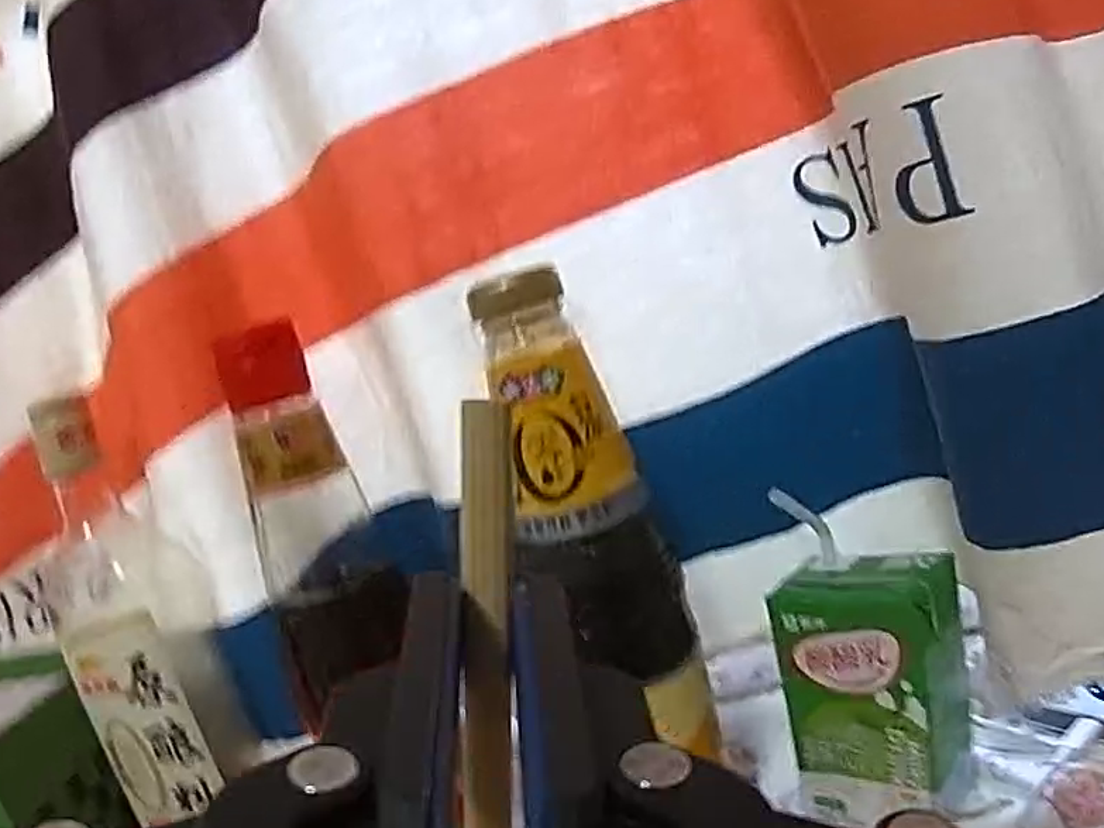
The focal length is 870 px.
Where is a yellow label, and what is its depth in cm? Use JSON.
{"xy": [571, 457], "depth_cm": 28.0}
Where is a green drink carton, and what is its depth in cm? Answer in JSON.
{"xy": [869, 642], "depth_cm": 27.1}
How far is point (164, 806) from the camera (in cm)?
33.1
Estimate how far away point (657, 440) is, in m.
0.320
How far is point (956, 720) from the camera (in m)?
0.269
